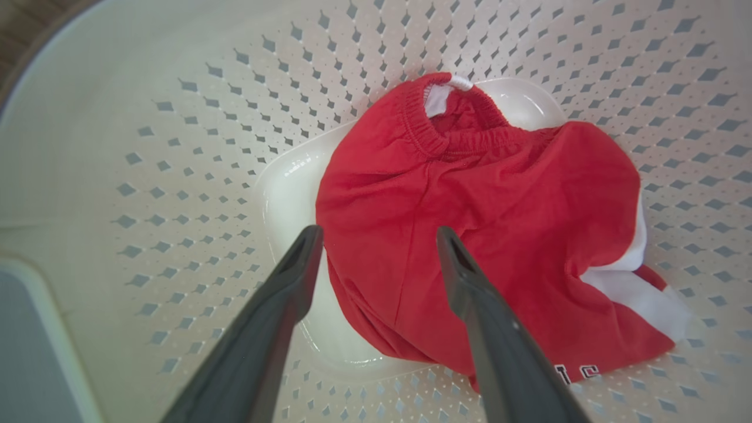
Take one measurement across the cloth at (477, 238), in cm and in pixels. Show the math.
Physical size: about 20.8 cm
Endpoints: (334, 291), (638, 179)
Size in the image = sqrt((638 - 334)^2 + (291 - 179)^2) = 324 px
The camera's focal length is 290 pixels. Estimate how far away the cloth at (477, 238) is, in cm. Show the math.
Depth = focal length * physical size / size in the image = 290 * 20.8 / 324 = 18.6 cm
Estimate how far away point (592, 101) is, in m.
0.186
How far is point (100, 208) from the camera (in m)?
0.100
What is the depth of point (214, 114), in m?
0.137
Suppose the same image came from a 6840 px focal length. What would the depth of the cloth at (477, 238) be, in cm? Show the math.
Depth = focal length * physical size / size in the image = 6840 * 20.8 / 324 = 439.1 cm
